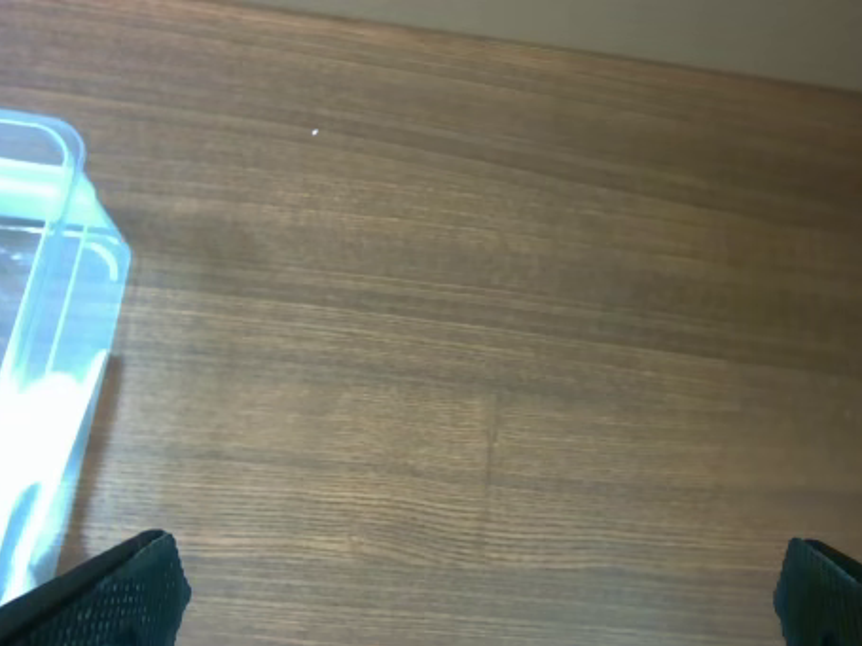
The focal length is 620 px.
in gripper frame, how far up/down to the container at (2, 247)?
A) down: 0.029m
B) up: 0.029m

A)

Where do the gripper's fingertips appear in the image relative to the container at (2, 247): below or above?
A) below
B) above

A)

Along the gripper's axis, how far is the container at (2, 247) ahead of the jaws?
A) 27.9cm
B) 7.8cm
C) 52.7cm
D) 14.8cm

A)

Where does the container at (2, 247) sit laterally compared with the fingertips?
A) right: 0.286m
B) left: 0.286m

B)

